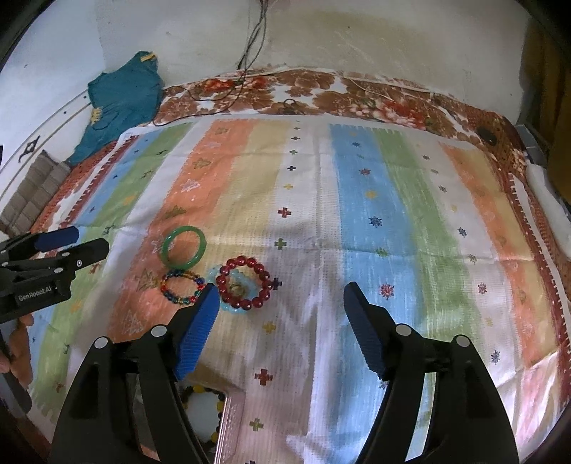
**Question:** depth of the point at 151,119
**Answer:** 62 cm

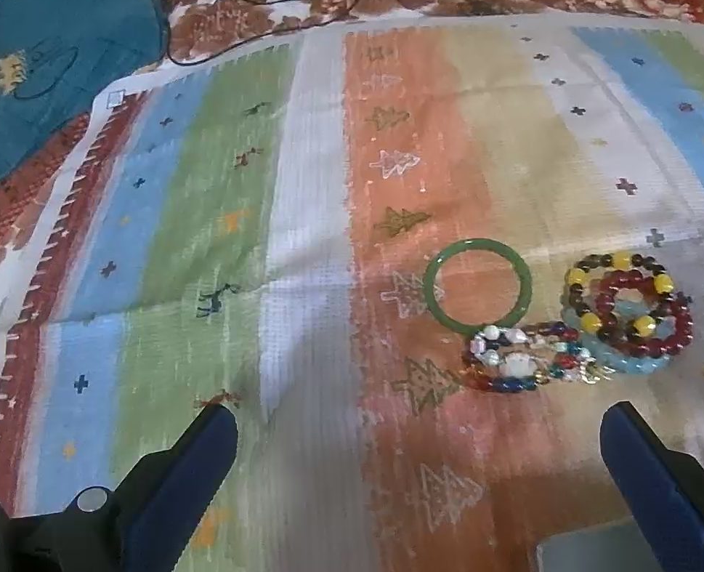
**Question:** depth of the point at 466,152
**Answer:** 37 cm

